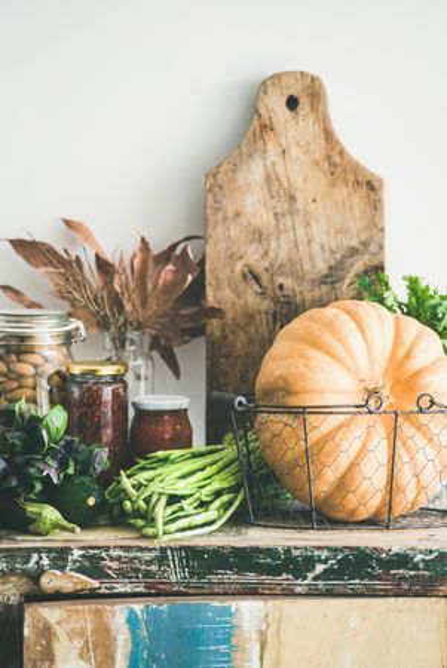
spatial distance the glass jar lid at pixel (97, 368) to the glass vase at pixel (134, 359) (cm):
20
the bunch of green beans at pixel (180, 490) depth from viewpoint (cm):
144
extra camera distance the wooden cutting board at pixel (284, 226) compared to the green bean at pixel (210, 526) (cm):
30
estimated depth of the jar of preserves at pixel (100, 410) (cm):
154
